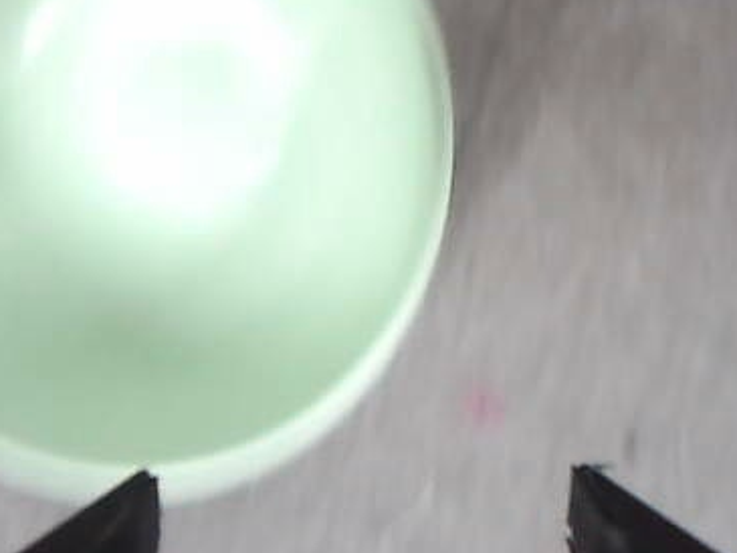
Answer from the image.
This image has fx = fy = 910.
<question>Guess how far the spot at (67, 233) is from the lens. Report lengths in cm. Number only.</question>
<answer>24.0</answer>
<question>Now find how far the spot at (265, 182) is from the spot at (465, 154). Report lengths in cm. Number only.</question>
<answer>5.1</answer>
<question>Camera-to-spot at (27, 81) range? Report lengths in cm. Number only.</question>
<answer>23.2</answer>
<question>Between the spot at (67, 233) and the spot at (350, 227), what's the distance? Report lengths in cm. Number only.</question>
<answer>8.0</answer>
<question>Depth of the spot at (265, 182) from the viewer? Report lengths in cm. Number only.</question>
<answer>23.2</answer>
<question>How far away does the spot at (469, 334) sit from the point where this was shot? Report lengths in cm. Number only.</question>
<answer>23.0</answer>
<question>At what distance from the camera does the spot at (350, 227) appear? Report lengths in cm. Number only.</question>
<answer>21.1</answer>
